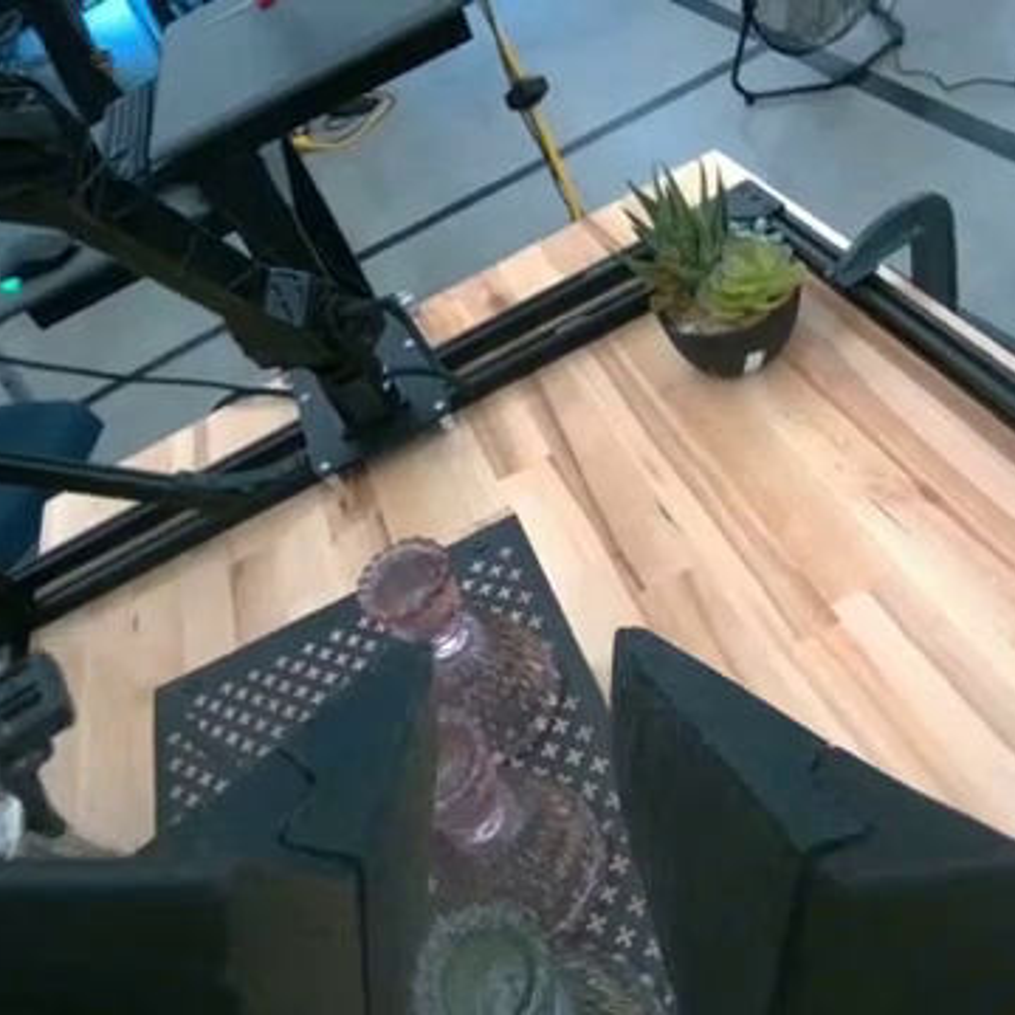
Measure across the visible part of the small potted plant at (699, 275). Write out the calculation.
Actual size: about 9.5 cm
Edges: (652, 307), (767, 231)
Size in pixels = sqrt((767 - 652)^2 + (307 - 231)^2) = 138 px
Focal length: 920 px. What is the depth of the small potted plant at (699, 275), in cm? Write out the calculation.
Distance from the camera = focal length * actual size / size in pixels = 920 * 9.5 / 138 = 63.3 cm
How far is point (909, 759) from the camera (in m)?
0.45
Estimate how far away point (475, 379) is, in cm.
77.7
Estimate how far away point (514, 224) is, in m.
2.66
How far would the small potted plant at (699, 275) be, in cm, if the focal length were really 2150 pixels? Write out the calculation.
Distance from the camera = focal length * actual size / size in pixels = 2150 * 9.5 / 138 = 148.0 cm
